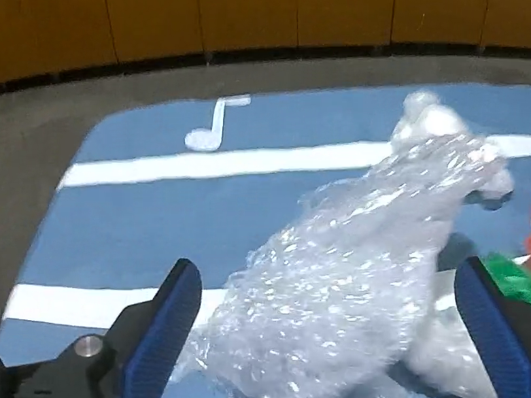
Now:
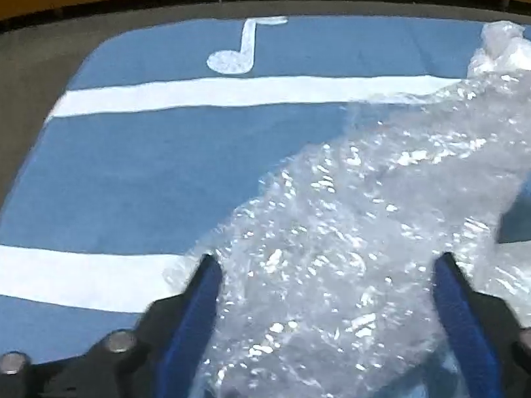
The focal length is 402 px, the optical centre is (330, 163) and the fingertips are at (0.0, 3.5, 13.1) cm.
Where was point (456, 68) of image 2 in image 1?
[385, 133]
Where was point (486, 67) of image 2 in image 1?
[404, 133]
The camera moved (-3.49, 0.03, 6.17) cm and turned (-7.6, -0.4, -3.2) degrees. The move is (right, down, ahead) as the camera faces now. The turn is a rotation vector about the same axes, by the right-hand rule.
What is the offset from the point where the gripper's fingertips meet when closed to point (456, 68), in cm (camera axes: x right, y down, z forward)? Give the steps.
Match in image 1: (385, 133)
Lens distortion: too large to triangulate
Depth ≈ 28.3 cm
Right of the camera ≈ 9.4 cm
Down from the camera ≈ -7.1 cm
Offset = (right, down, depth) - fingertips = (9.4, -7.1, 28.3) - (0.0, 3.5, 13.1) = (9.4, -10.6, 15.2) cm
Between the fingers? no
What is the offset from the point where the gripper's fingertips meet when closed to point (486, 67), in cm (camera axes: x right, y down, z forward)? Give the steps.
Match in image 1: (404, 133)
Lens distortion: too large to triangulate
Depth ≈ 22.8 cm
Right of the camera ≈ 9.6 cm
Down from the camera ≈ -5.9 cm
Offset = (right, down, depth) - fingertips = (9.6, -5.9, 22.8) - (0.0, 3.5, 13.1) = (9.6, -9.4, 9.7) cm
Between the fingers? no
